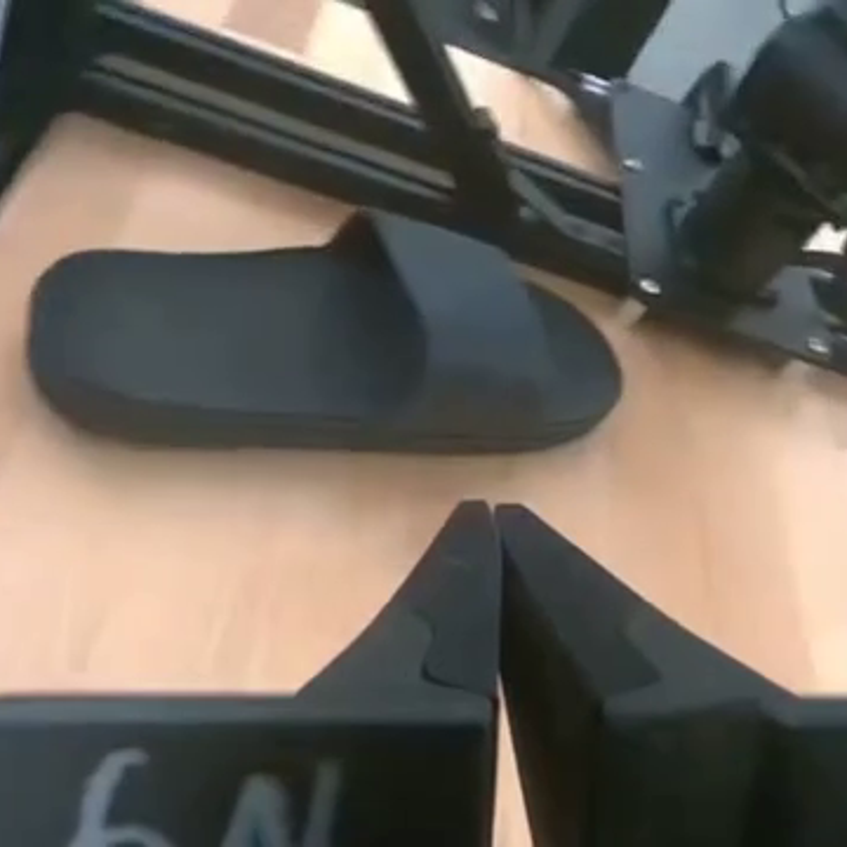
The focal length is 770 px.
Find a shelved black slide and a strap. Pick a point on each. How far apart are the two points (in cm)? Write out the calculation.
Shelved black slide: pixel (370, 342), depth ≈ 28.8 cm
Strap: pixel (485, 375), depth ≈ 28.5 cm
Gap in the image plane ≈ 4.5 cm
Depth gap = 28.8 − 28.5 = 0.3 cm
Straight-line distance = √(gap in the image plane² + depth gap²) = √(4.5² + 0.3²) = 4.5 cm
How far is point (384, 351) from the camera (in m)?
0.285
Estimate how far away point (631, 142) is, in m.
0.465
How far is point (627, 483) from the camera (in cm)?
34.4
